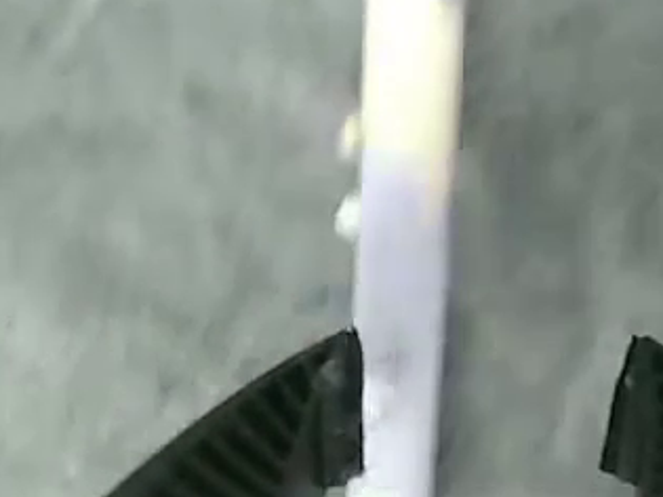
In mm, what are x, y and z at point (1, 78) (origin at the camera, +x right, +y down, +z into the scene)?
(-44, -23, 133)

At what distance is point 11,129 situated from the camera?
0.135 metres

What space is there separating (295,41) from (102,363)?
5.6 centimetres

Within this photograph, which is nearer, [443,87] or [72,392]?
[443,87]

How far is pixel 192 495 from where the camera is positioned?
4.00 inches

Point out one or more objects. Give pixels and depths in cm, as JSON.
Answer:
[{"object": "pen", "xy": [413, 28], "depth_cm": 11.9}]

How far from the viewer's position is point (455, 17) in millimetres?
121

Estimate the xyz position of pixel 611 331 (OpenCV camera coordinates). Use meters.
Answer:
(0.041, 0.012, 0.136)

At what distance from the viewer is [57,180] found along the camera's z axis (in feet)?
0.448

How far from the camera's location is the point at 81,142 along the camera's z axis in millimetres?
135

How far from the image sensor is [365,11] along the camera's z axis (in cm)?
12.6

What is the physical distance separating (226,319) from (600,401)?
0.057 metres

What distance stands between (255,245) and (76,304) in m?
0.027

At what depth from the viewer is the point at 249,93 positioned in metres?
0.131

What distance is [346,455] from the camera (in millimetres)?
122

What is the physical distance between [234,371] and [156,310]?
1.4 cm
